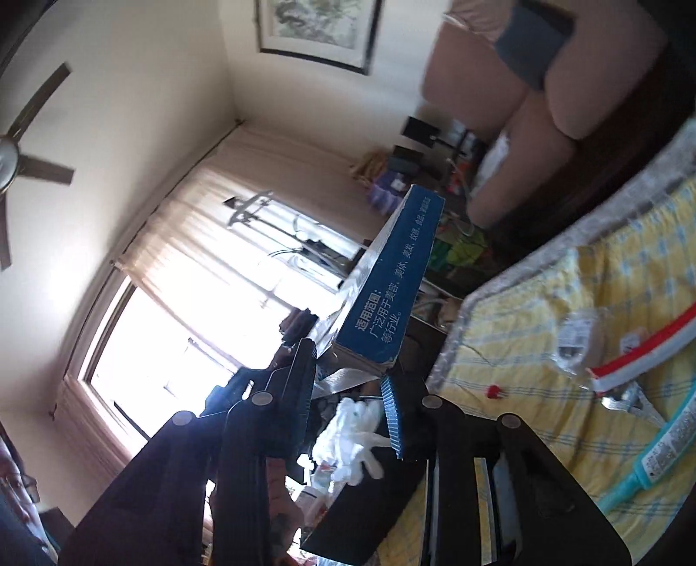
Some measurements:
What's the depth of the point at (443, 285) in this frame, in feet? Round it.
5ft
What's the depth of the point at (373, 184) in this frame, in feet? Round it.
6ft
What's the depth of the point at (250, 96) in this frame, in feet? Round it.
7ft
What's the depth of the point at (409, 151) in this frame, in feet? Round it.
6ft
What's the depth of the point at (252, 104) in this frame, in feet? Round it.
7ft
